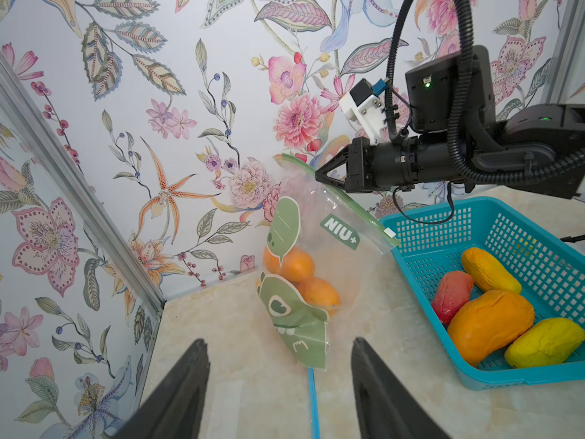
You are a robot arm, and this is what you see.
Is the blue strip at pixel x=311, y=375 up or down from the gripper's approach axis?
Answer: down
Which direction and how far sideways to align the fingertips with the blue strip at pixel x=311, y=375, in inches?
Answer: 2.2 inches right
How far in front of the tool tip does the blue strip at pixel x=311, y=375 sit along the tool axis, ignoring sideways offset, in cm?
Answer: 20.6 centimetres
